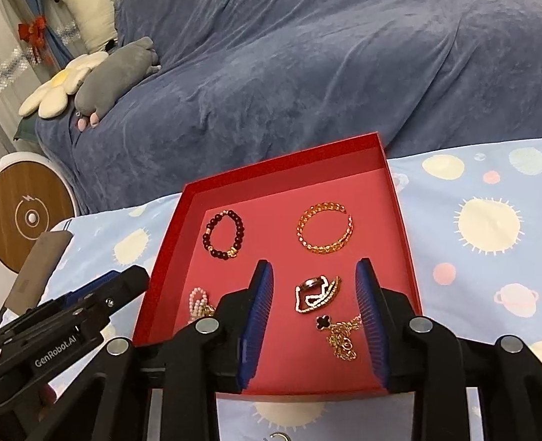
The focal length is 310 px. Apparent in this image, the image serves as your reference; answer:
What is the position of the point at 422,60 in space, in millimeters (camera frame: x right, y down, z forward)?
(341, -364, 574)

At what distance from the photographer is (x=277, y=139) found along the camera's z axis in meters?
0.797

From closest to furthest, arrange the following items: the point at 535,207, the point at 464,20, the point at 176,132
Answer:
1. the point at 535,207
2. the point at 464,20
3. the point at 176,132

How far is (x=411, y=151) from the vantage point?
0.697m

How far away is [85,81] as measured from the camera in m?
1.008

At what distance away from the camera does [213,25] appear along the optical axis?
1022mm

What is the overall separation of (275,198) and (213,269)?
0.362 ft

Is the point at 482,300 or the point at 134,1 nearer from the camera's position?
the point at 482,300

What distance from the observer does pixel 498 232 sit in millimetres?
220

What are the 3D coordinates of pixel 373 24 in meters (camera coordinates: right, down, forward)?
(0.255, -0.505, 0.645)

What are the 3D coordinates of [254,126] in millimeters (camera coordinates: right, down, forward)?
(-49, -249, 794)

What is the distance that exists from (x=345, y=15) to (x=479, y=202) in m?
0.778

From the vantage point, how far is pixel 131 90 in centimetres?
107.7

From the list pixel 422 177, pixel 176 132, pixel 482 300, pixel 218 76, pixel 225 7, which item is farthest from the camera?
pixel 225 7

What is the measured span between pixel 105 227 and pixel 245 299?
1.597ft

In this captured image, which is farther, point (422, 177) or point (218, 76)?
point (218, 76)

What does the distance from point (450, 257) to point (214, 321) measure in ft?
0.717

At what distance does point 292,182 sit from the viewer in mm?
353

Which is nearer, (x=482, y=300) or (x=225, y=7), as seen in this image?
(x=482, y=300)

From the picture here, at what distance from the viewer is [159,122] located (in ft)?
2.875

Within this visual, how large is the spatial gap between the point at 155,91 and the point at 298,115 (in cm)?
53.5

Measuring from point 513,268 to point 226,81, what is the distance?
78.8 centimetres

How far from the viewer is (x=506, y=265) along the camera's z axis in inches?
7.87
